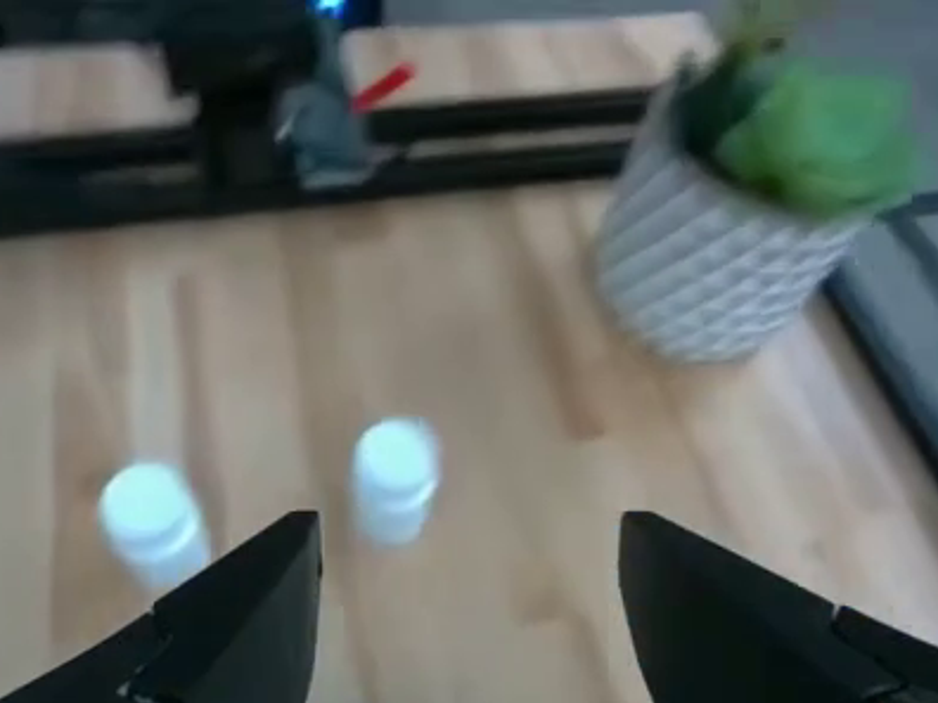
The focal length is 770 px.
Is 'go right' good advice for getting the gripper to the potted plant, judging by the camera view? Yes.
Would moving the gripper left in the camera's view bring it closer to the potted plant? No.
